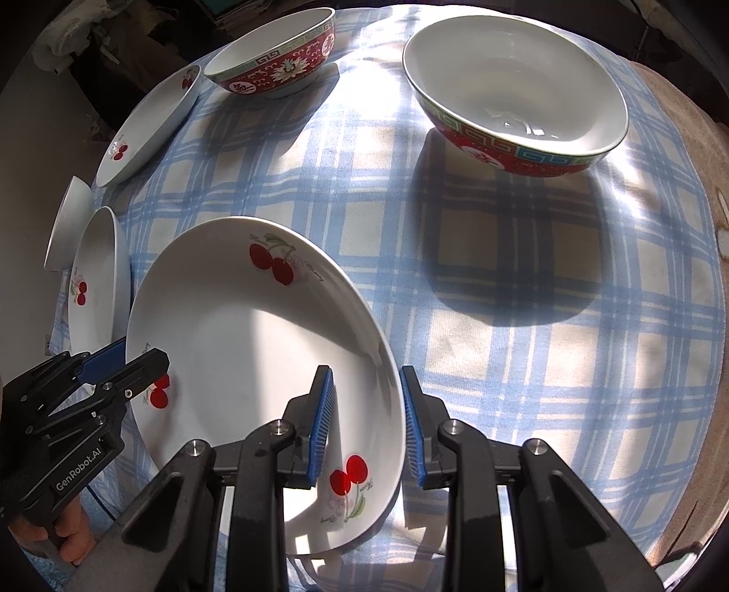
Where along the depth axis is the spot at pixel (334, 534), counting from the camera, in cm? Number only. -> 10
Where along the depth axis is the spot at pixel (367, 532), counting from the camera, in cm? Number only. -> 11
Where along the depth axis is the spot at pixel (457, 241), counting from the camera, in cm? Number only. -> 12
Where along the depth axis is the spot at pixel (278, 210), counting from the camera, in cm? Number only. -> 15
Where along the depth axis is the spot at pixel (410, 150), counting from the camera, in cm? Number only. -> 14
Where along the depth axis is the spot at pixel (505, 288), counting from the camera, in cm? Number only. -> 12
